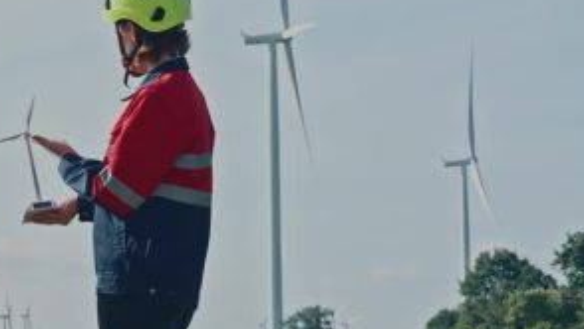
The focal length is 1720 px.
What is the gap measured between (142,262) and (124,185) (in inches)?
12.0

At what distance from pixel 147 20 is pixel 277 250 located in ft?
119

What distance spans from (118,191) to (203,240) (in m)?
0.43

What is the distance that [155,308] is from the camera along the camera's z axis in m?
6.53

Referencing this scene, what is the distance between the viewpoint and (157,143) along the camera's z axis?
6.51 m

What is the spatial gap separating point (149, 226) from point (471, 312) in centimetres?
5959

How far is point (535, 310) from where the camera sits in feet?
180

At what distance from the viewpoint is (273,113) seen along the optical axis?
4123 centimetres

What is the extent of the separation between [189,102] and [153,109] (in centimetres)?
18

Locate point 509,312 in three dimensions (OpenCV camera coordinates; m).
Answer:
(6.98, 4.75, 55.15)

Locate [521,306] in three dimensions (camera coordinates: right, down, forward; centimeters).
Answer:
(735, 455, 5511)

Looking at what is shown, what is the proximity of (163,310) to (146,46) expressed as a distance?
3.44 ft

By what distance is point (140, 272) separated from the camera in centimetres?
650

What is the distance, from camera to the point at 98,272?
6.64 metres

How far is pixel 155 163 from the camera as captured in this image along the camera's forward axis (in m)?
6.48

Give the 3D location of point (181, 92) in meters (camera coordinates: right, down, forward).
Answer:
(-0.43, -0.28, 6.64)

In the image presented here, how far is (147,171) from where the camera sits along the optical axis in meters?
6.46

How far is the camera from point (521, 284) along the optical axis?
252 feet
